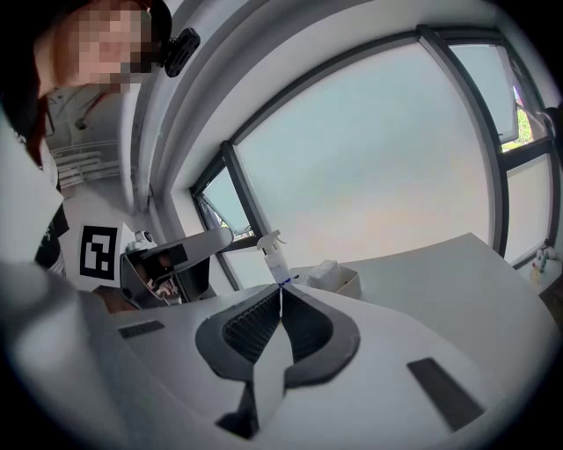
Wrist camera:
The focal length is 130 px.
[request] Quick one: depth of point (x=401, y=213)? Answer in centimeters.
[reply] 58.7 cm
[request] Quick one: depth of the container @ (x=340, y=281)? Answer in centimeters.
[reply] 38.3 cm
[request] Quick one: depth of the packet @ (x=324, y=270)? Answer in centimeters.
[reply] 36.0 cm
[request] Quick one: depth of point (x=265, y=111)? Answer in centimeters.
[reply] 74.7 cm
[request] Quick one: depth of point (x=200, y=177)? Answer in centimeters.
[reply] 133.3 cm
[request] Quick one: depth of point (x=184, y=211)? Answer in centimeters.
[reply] 138.4 cm
